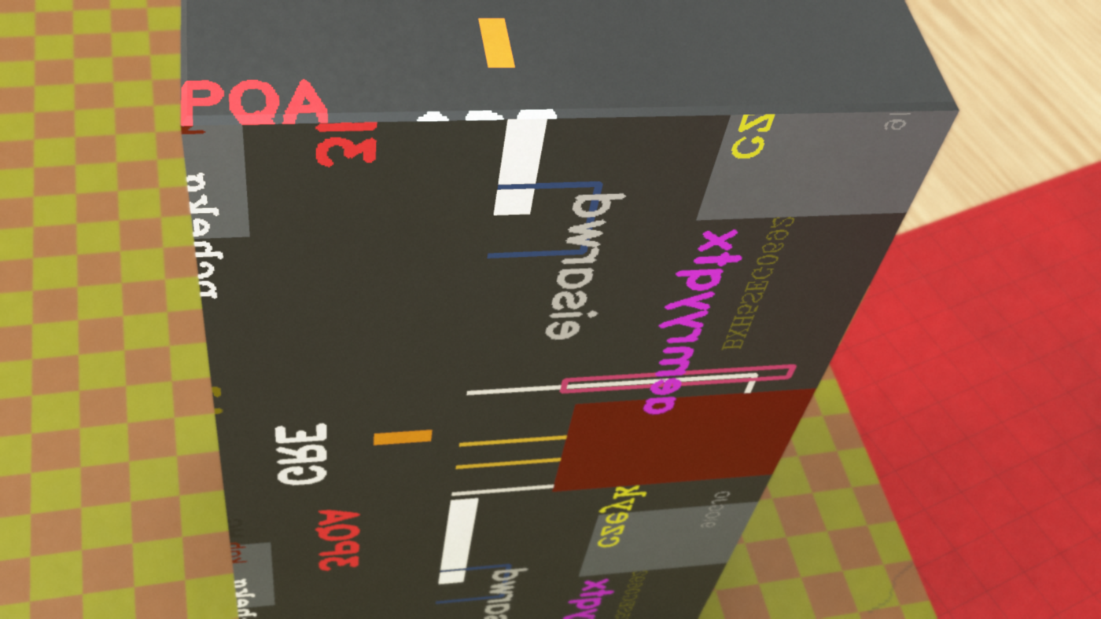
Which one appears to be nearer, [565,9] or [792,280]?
[565,9]

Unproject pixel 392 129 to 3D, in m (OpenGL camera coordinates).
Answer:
(-0.019, 0.021, -0.156)

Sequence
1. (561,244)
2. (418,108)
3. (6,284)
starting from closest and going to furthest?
(418,108)
(561,244)
(6,284)

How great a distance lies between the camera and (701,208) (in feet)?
0.58

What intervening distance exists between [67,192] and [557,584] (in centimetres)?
18.4

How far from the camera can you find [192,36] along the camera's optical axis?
159mm

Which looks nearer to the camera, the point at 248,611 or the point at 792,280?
the point at 792,280

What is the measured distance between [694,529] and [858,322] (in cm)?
13.3

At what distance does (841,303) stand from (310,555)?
0.344 ft

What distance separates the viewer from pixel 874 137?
6.77 inches

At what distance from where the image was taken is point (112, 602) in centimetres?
28.8

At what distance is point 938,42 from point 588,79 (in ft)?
4.97

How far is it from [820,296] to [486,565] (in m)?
0.09

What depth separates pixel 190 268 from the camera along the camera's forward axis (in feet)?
1.14

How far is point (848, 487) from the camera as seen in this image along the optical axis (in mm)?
332

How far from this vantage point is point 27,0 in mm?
401

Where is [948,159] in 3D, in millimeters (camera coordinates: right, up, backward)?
(437, 165, -1452)

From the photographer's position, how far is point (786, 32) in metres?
0.17

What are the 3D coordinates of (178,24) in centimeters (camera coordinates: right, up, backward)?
(-11.4, 8.7, -40.4)

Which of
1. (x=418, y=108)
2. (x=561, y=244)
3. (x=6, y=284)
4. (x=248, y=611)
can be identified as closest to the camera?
(x=418, y=108)

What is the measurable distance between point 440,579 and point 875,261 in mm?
108

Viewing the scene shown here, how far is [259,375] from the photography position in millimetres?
191
